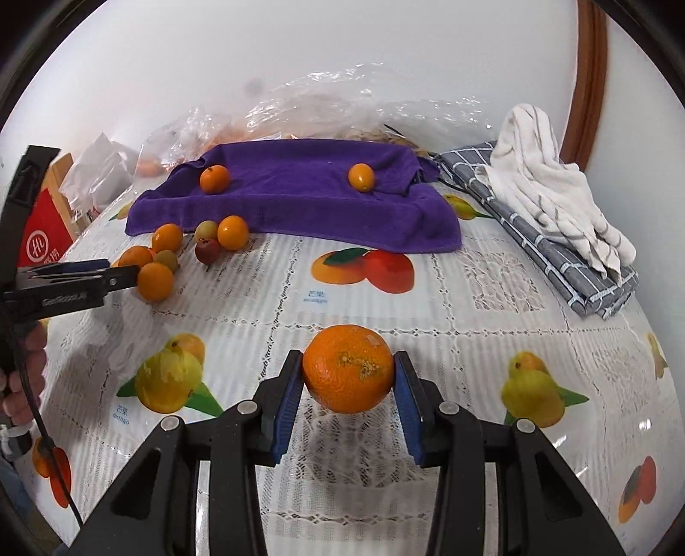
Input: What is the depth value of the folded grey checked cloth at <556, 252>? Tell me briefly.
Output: About 20.1 cm from the camera.
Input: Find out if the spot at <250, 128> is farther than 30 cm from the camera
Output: Yes
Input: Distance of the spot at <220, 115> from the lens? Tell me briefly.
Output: 38.5 cm or so.
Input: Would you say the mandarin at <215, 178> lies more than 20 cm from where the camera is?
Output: Yes
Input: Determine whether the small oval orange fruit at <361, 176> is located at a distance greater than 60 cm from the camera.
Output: No
